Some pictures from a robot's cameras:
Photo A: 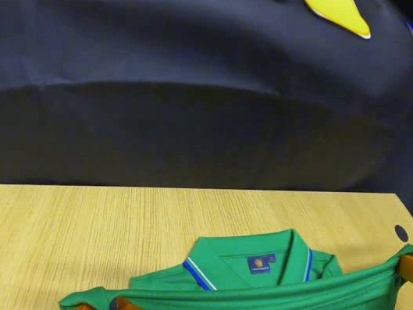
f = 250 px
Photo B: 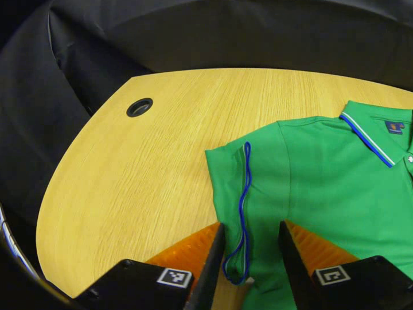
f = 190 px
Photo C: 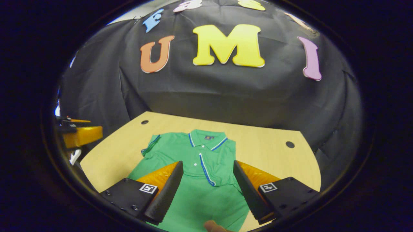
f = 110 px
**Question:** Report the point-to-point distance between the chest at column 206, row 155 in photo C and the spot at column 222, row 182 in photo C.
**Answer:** Best guess: 14.3 cm.

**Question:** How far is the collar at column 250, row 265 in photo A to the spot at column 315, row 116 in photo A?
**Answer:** That's roughly 25.4 cm.

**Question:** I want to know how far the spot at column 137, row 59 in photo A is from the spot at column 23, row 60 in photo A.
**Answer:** It comes to 14.1 cm.

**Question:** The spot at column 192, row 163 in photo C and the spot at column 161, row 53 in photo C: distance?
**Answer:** Around 68.9 cm.

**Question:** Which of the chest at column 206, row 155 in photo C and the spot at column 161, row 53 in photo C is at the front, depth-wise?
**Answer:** It looks like the chest at column 206, row 155 in photo C is nearer.

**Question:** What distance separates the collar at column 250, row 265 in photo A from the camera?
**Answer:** Somewhere near 26.0 cm.

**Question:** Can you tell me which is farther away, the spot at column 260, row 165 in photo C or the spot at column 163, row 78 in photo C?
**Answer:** That would be the spot at column 163, row 78 in photo C.

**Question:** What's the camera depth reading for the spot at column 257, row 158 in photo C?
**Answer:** Its depth is about 34.1 cm.

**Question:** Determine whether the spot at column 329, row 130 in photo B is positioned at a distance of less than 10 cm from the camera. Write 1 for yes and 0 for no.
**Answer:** 0

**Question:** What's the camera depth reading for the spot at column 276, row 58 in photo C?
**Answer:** It's roughly 32.4 cm from the lens.

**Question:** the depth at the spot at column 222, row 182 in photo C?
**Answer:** Close to 24.8 cm.

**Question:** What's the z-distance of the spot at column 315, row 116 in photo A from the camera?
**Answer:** Maybe 35.4 cm.

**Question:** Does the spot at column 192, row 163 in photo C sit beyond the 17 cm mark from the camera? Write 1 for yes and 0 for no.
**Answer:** 1

